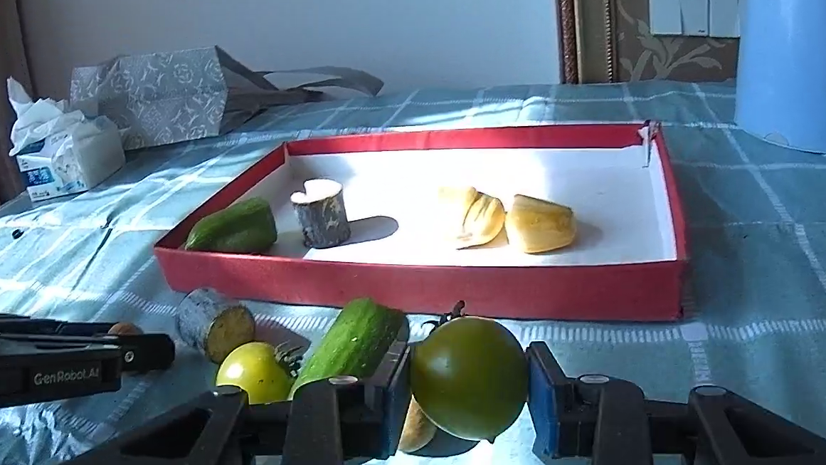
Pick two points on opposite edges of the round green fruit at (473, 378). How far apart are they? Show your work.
True size: about 3.1 cm
Opposite edges: (434, 330), (510, 425)
Size in pixels = sqrt((510 - 434)^2 + (425 - 330)^2) = 122 px
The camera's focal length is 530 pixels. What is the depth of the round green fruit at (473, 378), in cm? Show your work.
Depth = focal length * true size / size in pixels = 530 * 3.1 / 122 = 13.5 cm
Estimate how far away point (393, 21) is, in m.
0.785
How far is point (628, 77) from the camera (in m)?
0.721
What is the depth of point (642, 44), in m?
0.694
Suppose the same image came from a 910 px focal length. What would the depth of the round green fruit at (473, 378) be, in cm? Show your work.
Depth = focal length * true size / size in pixels = 910 * 3.1 / 122 = 23.1 cm
